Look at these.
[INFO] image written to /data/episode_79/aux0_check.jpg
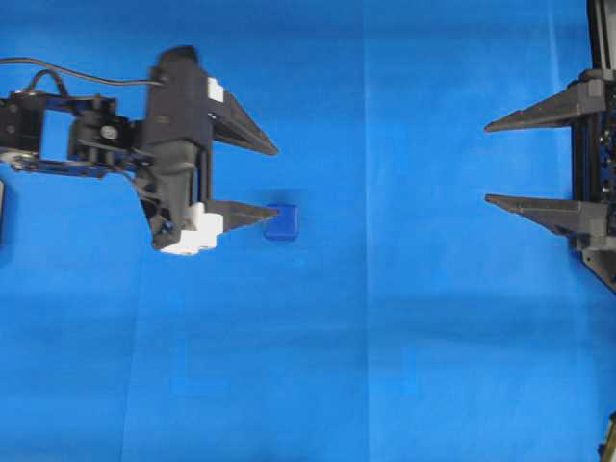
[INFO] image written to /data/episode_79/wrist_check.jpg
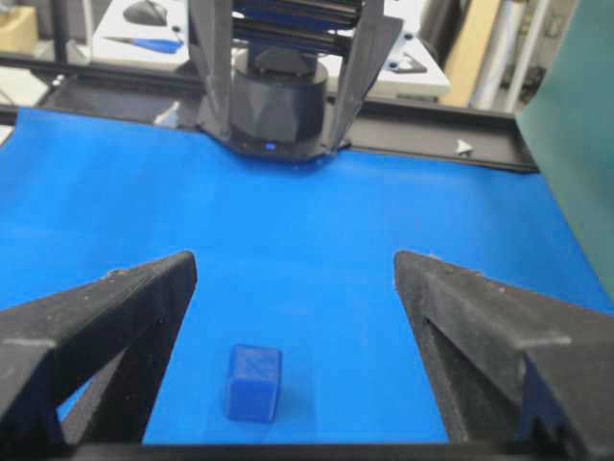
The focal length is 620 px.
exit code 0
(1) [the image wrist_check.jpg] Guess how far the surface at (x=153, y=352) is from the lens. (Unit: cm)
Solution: roughly 13.1cm
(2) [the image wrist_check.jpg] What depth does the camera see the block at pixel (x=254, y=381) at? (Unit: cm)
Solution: roughly 43.9cm
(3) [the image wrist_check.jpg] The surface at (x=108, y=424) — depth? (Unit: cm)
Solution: roughly 11.7cm
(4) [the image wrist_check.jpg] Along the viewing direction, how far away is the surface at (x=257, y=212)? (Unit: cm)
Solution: roughly 67.8cm
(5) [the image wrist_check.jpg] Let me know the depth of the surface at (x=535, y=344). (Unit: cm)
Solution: roughly 9.3cm
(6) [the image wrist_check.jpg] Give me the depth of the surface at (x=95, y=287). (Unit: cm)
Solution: roughly 11.7cm
